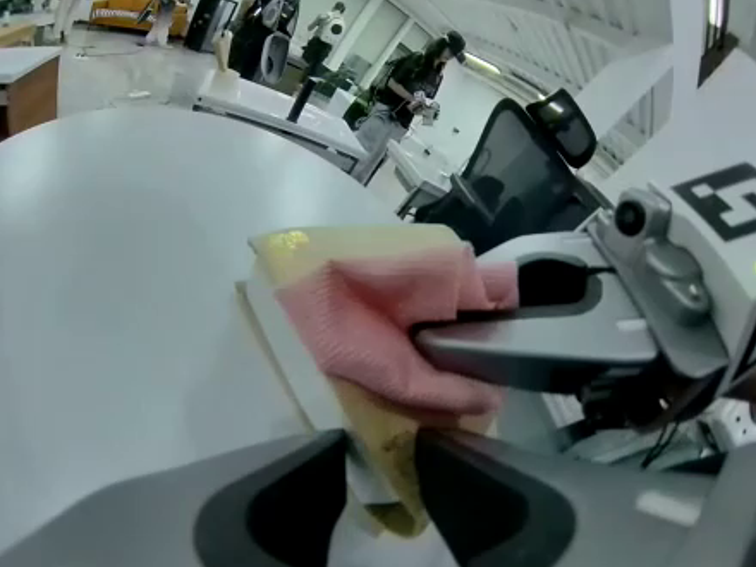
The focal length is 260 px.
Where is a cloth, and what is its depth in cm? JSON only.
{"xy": [342, 325], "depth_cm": 10.5}
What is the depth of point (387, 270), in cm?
10.3
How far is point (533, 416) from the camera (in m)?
1.536
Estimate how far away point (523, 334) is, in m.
0.098
